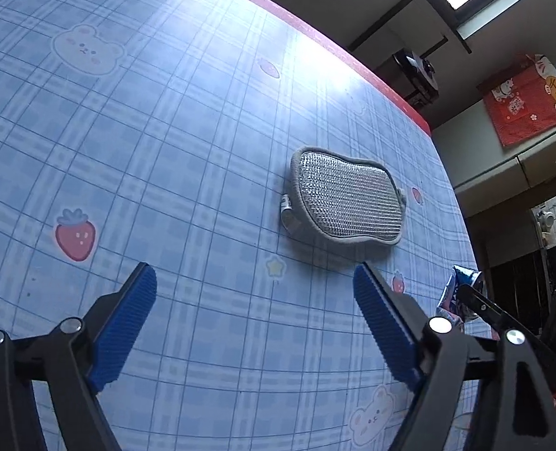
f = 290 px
Between the spot at pixel 464,170 and the spot at pixel 220,438, the nearer to the camera turns out to be the spot at pixel 220,438.
The spot at pixel 250,86 is at a depth of 0.260 m.
Comparing how far the spot at pixel 124,135 and the spot at pixel 421,35 are from the camera, the nearer is the spot at pixel 124,135.
The estimated distance from the spot at pixel 393,77 to the spot at pixel 220,438 is 1.293 m.
